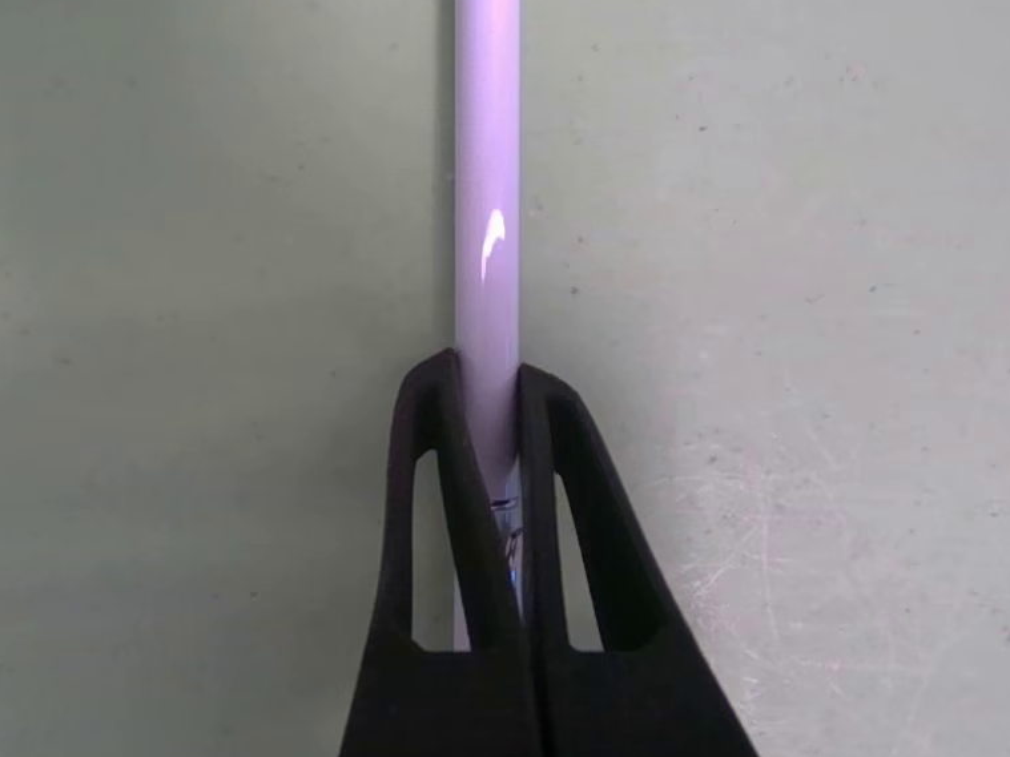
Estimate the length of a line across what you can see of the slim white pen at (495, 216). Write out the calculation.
Real size ~ 1.0 cm
Edges: (454, 216), (519, 216)
Size in the image = 519 - 454 = 65 px
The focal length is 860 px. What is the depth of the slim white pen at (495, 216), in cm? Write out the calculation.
Depth = focal length * real size / size in the image = 860 * 1.0 / 65 = 13.2 cm
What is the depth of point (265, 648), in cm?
14.2
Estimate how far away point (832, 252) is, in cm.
13.6
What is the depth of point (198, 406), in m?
0.138
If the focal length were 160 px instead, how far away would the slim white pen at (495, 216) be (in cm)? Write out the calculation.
Depth = focal length * real size / size in the image = 160 * 1.0 / 65 = 2.5 cm
